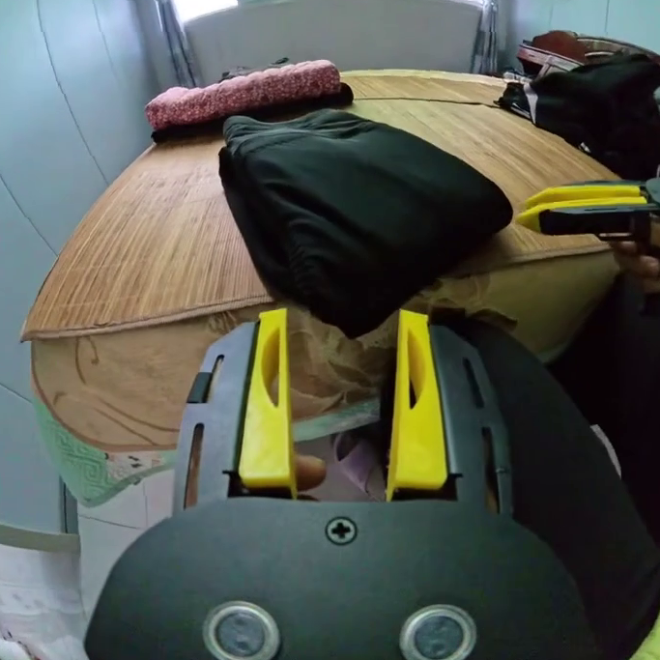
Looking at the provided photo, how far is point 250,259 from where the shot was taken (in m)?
0.317

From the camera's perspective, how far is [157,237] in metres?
0.378

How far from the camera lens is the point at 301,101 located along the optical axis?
668 mm

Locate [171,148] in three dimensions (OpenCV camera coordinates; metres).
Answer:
(-0.484, -0.539, 0.630)

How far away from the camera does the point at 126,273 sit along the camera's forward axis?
33.3 centimetres

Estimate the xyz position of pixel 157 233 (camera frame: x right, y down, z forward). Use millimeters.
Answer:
(-286, -156, 384)

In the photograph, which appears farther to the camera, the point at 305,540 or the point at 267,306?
the point at 267,306

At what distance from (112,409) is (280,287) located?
308 millimetres

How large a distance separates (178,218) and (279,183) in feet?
0.828

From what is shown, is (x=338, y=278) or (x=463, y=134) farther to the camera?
(x=463, y=134)

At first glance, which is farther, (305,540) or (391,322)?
(391,322)

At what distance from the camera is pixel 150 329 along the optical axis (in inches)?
11.08

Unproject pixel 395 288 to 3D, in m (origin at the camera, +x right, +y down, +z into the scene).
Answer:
(0.061, -0.039, 0.248)

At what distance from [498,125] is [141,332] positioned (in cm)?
100.8

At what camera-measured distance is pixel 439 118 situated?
1.953 feet

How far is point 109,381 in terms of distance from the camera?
0.973ft

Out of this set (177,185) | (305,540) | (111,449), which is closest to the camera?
(305,540)

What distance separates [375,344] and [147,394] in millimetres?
298

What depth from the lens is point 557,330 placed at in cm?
34.9

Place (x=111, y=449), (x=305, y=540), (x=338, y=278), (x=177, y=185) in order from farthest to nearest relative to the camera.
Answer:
1. (x=177, y=185)
2. (x=111, y=449)
3. (x=338, y=278)
4. (x=305, y=540)

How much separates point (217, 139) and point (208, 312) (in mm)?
662

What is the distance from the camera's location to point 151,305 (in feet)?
0.971

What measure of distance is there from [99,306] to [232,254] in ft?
0.683
